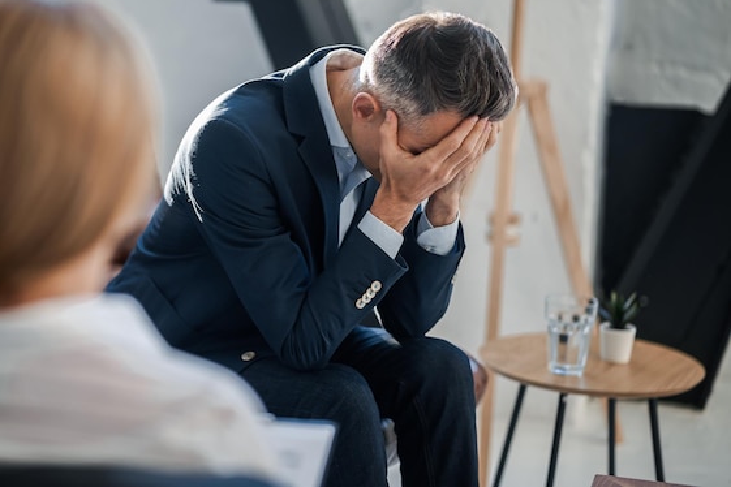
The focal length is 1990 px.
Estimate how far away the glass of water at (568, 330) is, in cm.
338.9
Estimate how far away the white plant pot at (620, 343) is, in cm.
345.8
